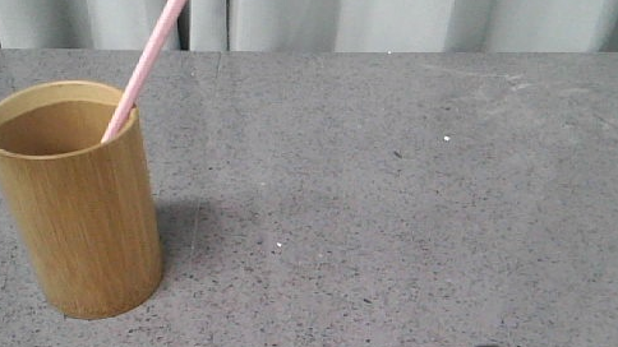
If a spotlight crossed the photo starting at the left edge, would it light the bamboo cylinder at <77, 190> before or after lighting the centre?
before
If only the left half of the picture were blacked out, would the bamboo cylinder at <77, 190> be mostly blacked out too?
yes
